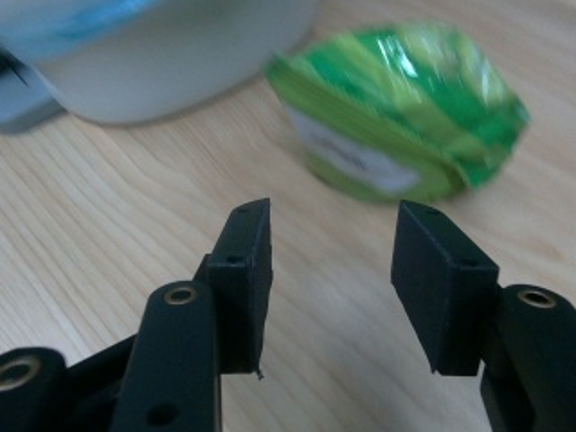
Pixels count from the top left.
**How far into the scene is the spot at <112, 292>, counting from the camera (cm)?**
15.8 centimetres.

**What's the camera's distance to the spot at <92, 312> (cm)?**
15.3 centimetres.

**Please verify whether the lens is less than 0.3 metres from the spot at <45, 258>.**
Yes.

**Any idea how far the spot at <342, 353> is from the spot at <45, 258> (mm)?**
129 millimetres.

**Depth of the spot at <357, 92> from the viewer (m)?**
0.143 metres.

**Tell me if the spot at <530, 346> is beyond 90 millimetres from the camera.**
No.

